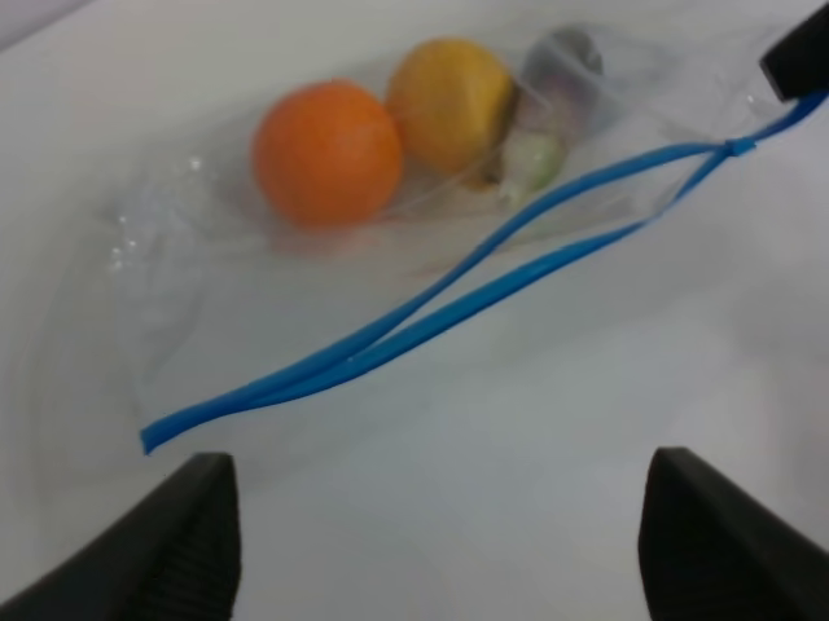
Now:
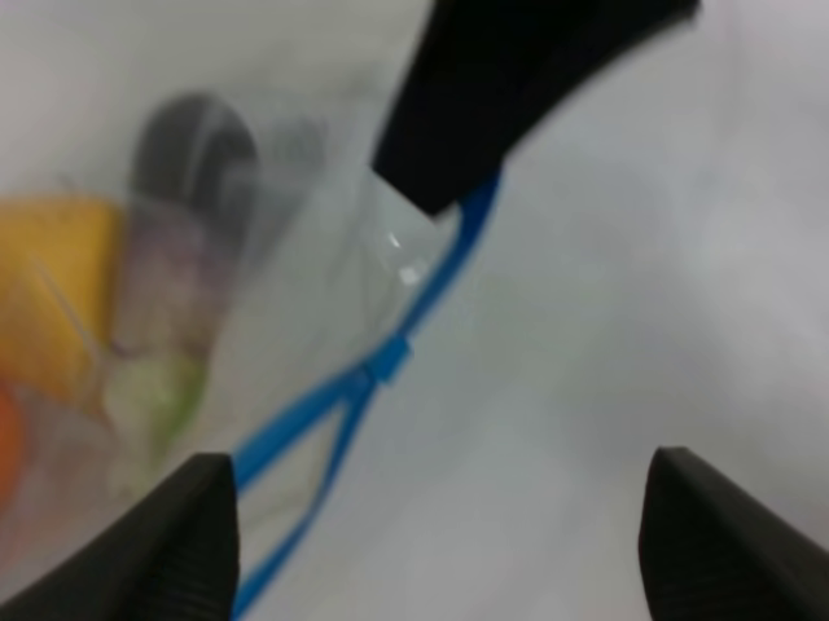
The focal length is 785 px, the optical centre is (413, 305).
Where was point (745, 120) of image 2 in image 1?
out of view
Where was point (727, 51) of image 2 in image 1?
out of view
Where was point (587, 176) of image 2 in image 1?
out of view
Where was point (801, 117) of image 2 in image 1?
out of view
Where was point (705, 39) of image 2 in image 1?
out of view
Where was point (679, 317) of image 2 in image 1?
out of view
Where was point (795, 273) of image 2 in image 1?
out of view
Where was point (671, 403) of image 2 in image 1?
out of view
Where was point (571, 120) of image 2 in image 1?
out of view
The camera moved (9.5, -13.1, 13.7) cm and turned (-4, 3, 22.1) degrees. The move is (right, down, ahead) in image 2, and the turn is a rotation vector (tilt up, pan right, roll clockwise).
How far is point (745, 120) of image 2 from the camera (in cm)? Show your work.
Match in image 1: out of view, so can't triangulate
Depth ≈ 31.1 cm
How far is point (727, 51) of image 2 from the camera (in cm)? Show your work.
Match in image 1: out of view, so can't triangulate
Depth ≈ 32.0 cm
